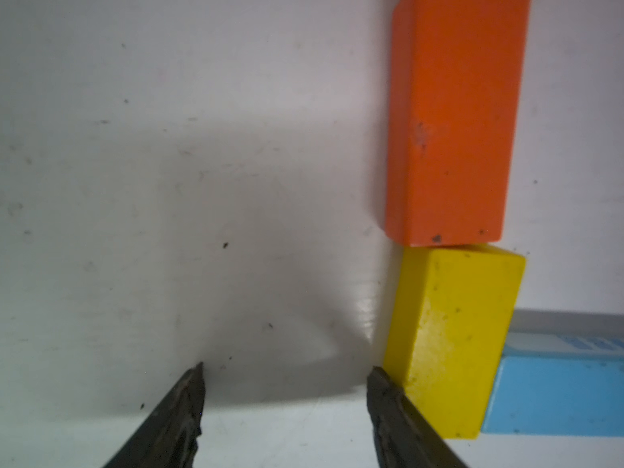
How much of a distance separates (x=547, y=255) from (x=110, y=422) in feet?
0.524

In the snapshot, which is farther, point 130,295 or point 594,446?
point 594,446

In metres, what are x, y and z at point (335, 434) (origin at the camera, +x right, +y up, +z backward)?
(0.008, -0.072, -0.106)

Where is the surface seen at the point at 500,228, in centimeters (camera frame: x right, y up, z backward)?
(5.0, 0.1, -7.8)

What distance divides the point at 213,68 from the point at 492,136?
7.3 cm

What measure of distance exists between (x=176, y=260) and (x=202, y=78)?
0.050 m

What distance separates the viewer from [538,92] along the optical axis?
0.081 meters

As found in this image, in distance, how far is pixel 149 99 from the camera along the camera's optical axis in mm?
69

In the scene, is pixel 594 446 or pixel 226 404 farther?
pixel 594 446

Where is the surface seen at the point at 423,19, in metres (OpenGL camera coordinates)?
(0.025, 0.046, -0.063)

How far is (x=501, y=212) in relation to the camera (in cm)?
7.6

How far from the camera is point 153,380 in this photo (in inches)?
3.55

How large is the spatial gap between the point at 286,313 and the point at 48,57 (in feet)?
0.309

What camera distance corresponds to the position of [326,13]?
0.227 feet

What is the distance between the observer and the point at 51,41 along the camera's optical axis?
0.062m

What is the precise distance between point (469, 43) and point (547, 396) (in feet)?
0.336

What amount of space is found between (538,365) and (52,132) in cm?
15.7

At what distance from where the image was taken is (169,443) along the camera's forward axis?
68 mm

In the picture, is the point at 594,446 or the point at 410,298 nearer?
the point at 410,298

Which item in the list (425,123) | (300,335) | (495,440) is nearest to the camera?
(425,123)

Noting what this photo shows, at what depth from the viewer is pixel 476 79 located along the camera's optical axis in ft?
0.221

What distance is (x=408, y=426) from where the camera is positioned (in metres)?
0.071

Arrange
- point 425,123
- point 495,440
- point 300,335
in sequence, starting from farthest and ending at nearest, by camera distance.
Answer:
point 495,440 → point 300,335 → point 425,123
